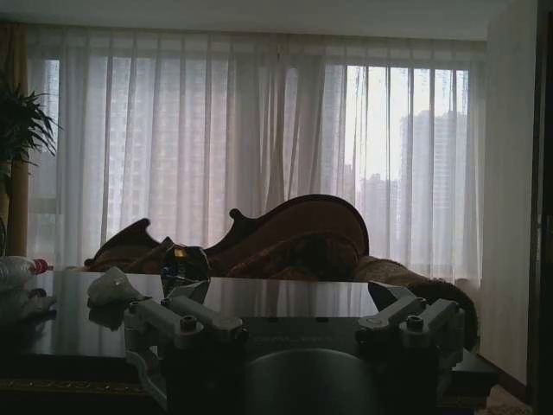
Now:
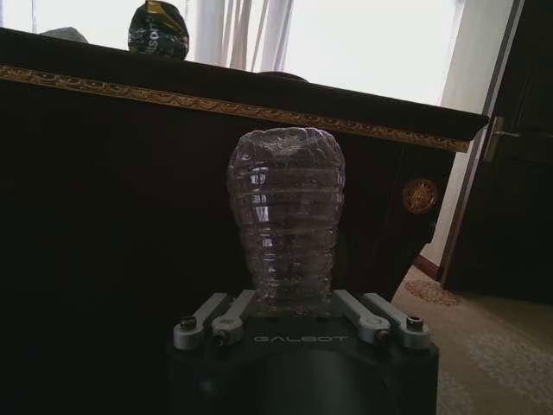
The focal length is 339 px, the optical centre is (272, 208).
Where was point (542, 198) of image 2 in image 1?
out of view
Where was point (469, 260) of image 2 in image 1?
out of view
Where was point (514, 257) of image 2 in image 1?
out of view
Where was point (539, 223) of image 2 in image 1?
out of view
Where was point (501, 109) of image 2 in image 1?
[552, 210]
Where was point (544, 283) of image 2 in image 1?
out of view
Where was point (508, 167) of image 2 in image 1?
out of view
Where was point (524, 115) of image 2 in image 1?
out of view
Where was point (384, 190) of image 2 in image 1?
out of view
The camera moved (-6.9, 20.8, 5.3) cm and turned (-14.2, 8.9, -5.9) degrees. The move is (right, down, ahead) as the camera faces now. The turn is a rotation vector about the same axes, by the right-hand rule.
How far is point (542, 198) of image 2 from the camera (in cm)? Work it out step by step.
Same point in image 1: out of view, so can't triangulate
Depth by eye ≈ 170.1 cm
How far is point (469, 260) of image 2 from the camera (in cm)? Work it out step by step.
Same point in image 1: out of view, so can't triangulate
Depth by eye ≈ 179.3 cm
